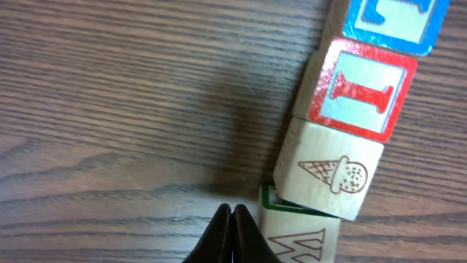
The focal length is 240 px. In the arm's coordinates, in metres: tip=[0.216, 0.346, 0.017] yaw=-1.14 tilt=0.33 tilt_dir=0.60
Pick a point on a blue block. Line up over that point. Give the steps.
Blue block: pixel (360, 32)
Where the gripper would land: (234, 194)
Gap right in the image ≈ 0.044 m
Gap up in the image ≈ 0.069 m
Image right, in the arm's axes = (cos(yaw), sin(yaw)) = (cos(-1.14), sin(-1.14)) = (0.418, -0.909)
Image up, in the arm's axes = (-sin(yaw), cos(yaw)) = (0.909, 0.418)
Move = gap right × image right + gap up × image up = 0.044 × (0.418, -0.909) + 0.069 × (0.909, 0.418) = (0.081, -0.011) m
Goal = tip + move = (0.216, 0.346) + (0.081, -0.011) = (0.297, 0.335) m
Length of the move = √(0.081² + (-0.011)²) = 0.082 m
Lined up before the move (within 0.02 m)? 0.082 ≥ 0.02, so no
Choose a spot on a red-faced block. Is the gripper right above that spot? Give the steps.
Red-faced block: pixel (359, 76)
Where the gripper would land: (234, 194)
Gap right in the image ≈ 0.044 m
Gap up in the image ≈ 0.055 m
Image right, in the arm's axes = (cos(yaw), sin(yaw)) = (cos(-1.14), sin(-1.14)) = (0.418, -0.909)
Image up, in the arm's axes = (-sin(yaw), cos(yaw)) = (0.909, 0.418)
Move = gap right × image right + gap up × image up = 0.044 × (0.418, -0.909) + 0.055 × (0.909, 0.418) = (0.068, -0.017) m
Goal = tip + move = (0.216, 0.346) + (0.068, -0.017) = (0.284, 0.329) m
Length of the move = √(0.068² + (-0.017)²) = 0.070 m
Lined up (within 0.02 m)? 0.070 ≥ 0.02, so no
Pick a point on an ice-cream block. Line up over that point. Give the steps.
Ice-cream block: pixel (326, 165)
Where the gripper would land: (234, 194)
Gap right in the image ≈ 0.034 m
Gap up in the image ≈ 0.024 m
Image right, in the arm's axes = (cos(yaw), sin(yaw)) = (cos(-1.14), sin(-1.14)) = (0.418, -0.909)
Image up, in the arm's axes = (-sin(yaw), cos(yaw)) = (0.909, 0.418)
Move = gap right × image right + gap up × image up = 0.034 × (0.418, -0.909) + 0.024 × (0.909, 0.418) = (0.036, -0.021) m
Goal = tip + move = (0.216, 0.346) + (0.036, -0.021) = (0.252, 0.325) m
Length of the move = √(0.036² + (-0.021)²) = 0.042 m
Lined up before the move (within 0.02 m)? 0.042 ≥ 0.02, so no
